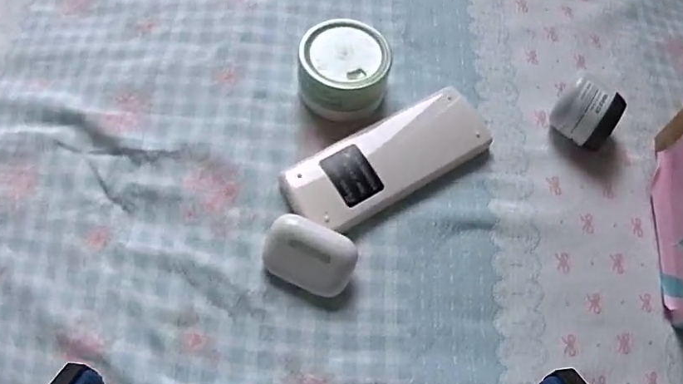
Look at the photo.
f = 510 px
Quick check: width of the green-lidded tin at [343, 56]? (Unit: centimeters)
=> 6.5 cm
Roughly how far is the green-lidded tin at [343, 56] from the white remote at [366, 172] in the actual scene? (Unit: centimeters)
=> 8.8 cm
